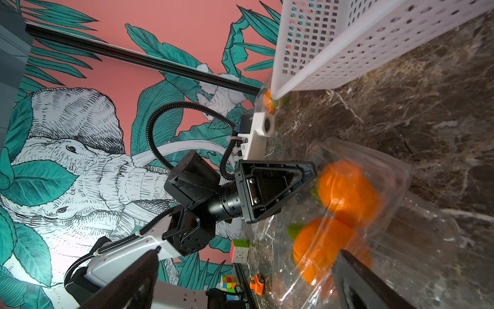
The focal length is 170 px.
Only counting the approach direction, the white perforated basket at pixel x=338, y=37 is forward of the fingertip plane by 11 cm.
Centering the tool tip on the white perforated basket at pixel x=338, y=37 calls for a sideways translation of 8 cm to the right.
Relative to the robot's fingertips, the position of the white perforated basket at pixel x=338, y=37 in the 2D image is higher.
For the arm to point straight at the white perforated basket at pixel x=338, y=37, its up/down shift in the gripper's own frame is 11 cm up.
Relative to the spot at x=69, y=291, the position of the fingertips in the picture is higher.
